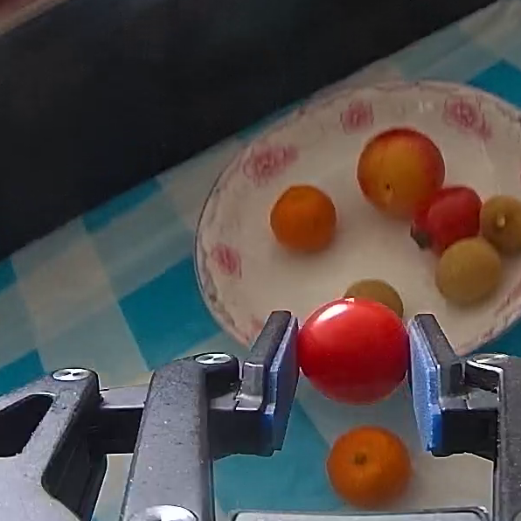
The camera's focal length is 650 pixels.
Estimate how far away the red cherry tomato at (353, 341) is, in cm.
14.7
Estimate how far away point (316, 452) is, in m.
0.25
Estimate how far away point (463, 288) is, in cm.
26.6
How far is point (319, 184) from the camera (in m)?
0.34
